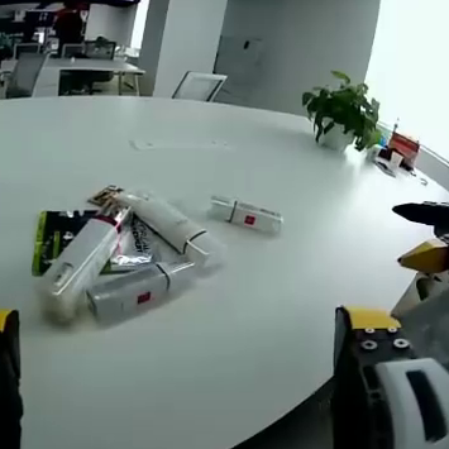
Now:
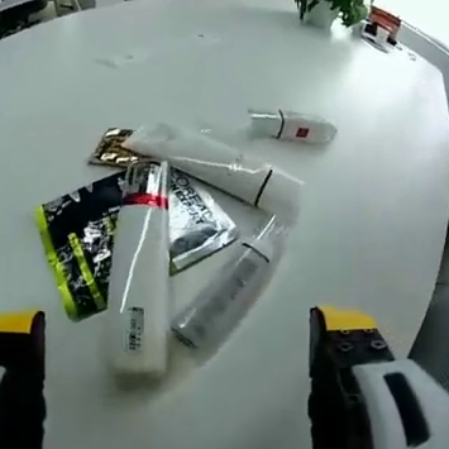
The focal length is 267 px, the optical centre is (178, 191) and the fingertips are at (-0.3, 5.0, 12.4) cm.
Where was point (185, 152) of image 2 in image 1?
[150, 209]
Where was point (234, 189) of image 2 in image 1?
[172, 239]
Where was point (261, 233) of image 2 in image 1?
[177, 269]
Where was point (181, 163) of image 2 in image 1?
[144, 216]
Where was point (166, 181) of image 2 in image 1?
[126, 218]
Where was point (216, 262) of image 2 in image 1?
[134, 273]
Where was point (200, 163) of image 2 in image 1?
[156, 218]
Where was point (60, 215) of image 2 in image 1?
[55, 220]
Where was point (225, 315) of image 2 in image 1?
[126, 305]
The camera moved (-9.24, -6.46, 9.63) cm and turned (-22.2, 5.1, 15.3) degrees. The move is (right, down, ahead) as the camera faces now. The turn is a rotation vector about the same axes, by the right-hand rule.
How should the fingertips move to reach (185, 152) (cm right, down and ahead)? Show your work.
Same point in image 1: (150, 209)
Lens distortion: small
Without the rotation = (150, 209) rotated by (22.2, -5.1, -15.3) degrees = (116, 114)
Disparity in x = 116 - 185 = -69 px
Pixels from centre = 116 - 178 = -62 px
Depth = (focal length × move right - pixels from centre × move ahead) / disparity = (267 × (-9.24) - (-62) × 9.63) / (-69) = (-2467.08 - (-597.06)) / (-69) = -1870.02 / (-69) = 27.1 cm
Right of the camera = (x - centre x) × depth / focal length = (185 - 178) × 27.1 / 267 = 0.7 cm
Down from the camera = (y - centre y) × depth / focal length = (152 - 191) × 27.1 / 267 = -4.0 cm
From the fingertips = (right, down, depth) - fingertips = (0.7, -4.0, 27.1) - (-0.3, 5.0, 12.4) = (1.0, -9.0, 14.7) cm
Between the fingers? no
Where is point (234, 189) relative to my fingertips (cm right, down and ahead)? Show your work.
Same point in image 1: (172, 239)
Lens distortion: small
Without the rotation = (172, 239) rotated by (22.2, -5.1, -15.3) degrees = (147, 139)
Disparity in x = 147 - 234 = -87 px
Pixels from centre = 147 - 178 = -31 px
Depth = (focal length × move right - pixels from centre × move ahead) / disparity = (267 × (-9.24) - (-31) × 9.63) / (-87) = (-2467.08 - (-298.53)) / (-87) = -2168.55 / (-87) = 24.9 cm
Right of the camera = (x - centre x) × depth / focal length = (234 - 178) × 24.9 / 267 = 5.2 cm
Down from the camera = (y - centre y) × depth / focal length = (189 - 191) × 24.9 / 267 = -0.2 cm
From the fingertips = (right, down, depth) - fingertips = (5.2, -0.2, 24.9) - (-0.3, 5.0, 12.4) = (5.5, -5.2, 12.5) cm
Between the fingers? no
